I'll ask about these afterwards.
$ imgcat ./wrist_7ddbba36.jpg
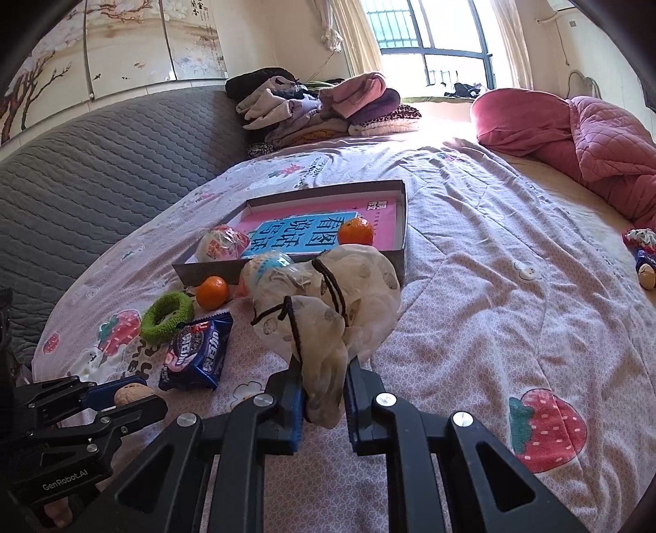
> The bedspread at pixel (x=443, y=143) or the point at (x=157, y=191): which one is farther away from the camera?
the point at (x=157, y=191)
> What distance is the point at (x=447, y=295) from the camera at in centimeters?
19.4 cm
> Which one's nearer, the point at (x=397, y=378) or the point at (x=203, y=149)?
the point at (x=397, y=378)
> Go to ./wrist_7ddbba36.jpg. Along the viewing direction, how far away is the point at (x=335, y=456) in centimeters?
11.9 cm
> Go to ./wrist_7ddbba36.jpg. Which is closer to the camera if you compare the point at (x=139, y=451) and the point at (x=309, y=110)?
the point at (x=139, y=451)
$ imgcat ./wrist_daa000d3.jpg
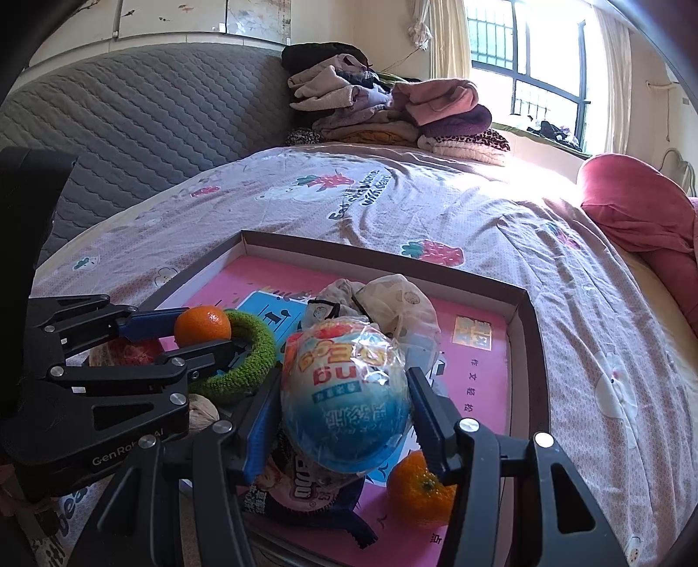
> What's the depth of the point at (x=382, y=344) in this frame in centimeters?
10.1 cm
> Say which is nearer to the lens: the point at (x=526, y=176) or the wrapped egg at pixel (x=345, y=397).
the wrapped egg at pixel (x=345, y=397)
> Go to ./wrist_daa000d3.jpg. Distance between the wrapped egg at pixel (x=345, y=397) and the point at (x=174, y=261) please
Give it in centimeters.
29.5 cm
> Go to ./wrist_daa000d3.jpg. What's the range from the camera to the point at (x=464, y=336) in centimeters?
19.1 cm
